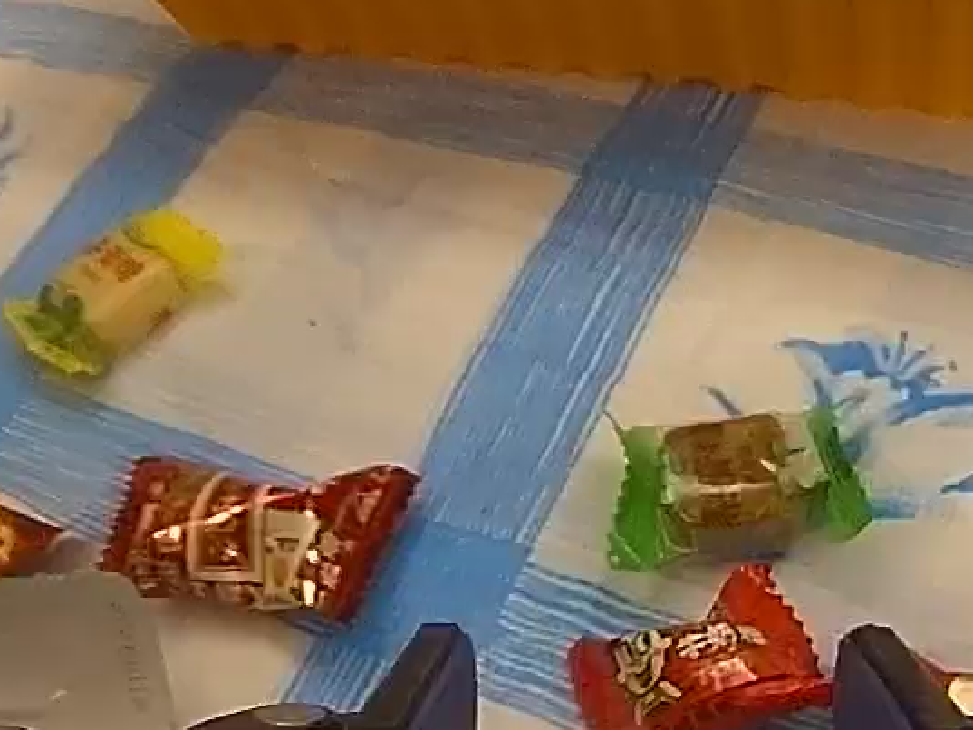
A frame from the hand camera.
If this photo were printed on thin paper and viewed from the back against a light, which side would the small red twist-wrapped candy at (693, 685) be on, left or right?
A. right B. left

B

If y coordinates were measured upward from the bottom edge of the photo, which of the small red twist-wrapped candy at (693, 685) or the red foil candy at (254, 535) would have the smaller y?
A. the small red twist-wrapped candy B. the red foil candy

A

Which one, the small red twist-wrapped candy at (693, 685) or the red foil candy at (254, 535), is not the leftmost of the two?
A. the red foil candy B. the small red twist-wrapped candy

B

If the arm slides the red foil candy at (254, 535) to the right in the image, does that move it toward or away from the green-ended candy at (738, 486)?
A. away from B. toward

B

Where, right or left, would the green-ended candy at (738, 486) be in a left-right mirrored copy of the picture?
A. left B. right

A

